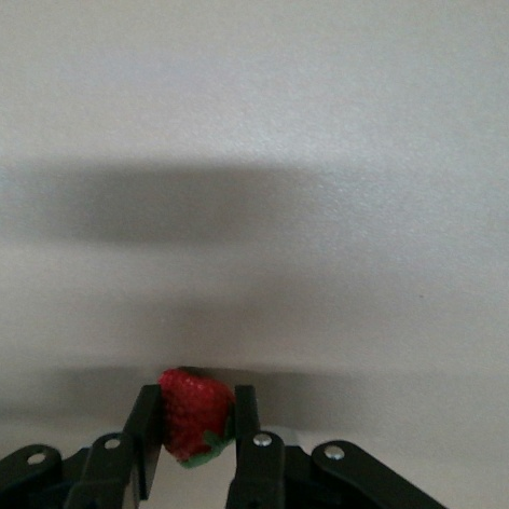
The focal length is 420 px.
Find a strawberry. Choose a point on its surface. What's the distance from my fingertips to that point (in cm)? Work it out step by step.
Where the fingertips would meet: at (198, 412), depth ≈ 16.4 cm
Strawberry: at (197, 403), depth ≈ 14.4 cm
Forward = object depth - fingertip depth = 14.4 - 16.4 = -2.0 cm
Right of the fingertips ≈ 0.1 cm
Down from the fingertips ≈ -1.0 cm
Distance = √(forward² + right² + down²) = √((-2.0)² + 0.1² + (-1.0)²) = 2.2 cm
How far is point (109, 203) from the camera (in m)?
0.160
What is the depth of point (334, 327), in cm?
16.2
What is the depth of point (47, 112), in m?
0.156
